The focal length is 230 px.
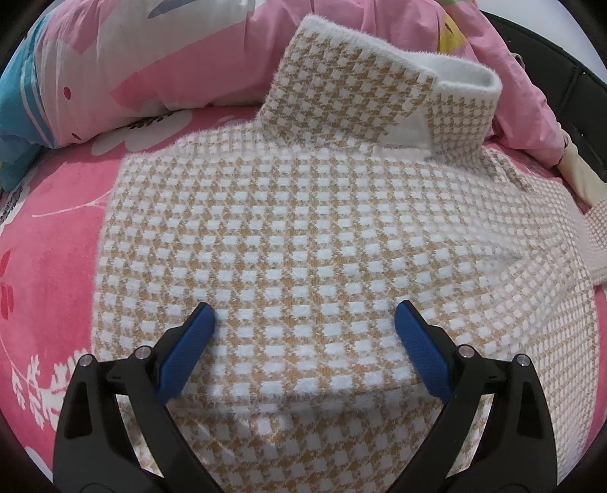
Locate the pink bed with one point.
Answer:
[49, 247]

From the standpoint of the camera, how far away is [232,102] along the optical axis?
0.23m

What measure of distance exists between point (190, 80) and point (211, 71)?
27mm

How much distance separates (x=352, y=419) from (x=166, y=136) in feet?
1.01

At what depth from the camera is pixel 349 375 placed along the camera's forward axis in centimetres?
9.2

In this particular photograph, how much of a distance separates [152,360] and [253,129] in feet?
0.64

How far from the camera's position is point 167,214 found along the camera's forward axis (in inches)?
5.20

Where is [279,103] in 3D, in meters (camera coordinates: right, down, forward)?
(-0.021, -0.116, 0.170)

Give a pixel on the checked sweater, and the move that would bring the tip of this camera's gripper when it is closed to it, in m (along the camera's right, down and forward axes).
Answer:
[304,228], offset (0.000, -0.043, 0.007)

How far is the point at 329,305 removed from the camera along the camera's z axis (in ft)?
0.36

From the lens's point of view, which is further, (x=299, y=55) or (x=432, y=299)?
(x=299, y=55)

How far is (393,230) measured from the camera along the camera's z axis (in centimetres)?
13.8

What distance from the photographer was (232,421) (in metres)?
0.08

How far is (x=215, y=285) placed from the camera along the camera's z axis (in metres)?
0.11

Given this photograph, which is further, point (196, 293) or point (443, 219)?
point (443, 219)

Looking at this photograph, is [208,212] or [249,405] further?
[208,212]

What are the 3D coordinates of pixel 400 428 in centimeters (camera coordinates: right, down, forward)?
(4.6, 8.9, 7.8)

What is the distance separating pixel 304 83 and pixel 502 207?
214 mm

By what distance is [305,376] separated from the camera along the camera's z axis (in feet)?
0.30
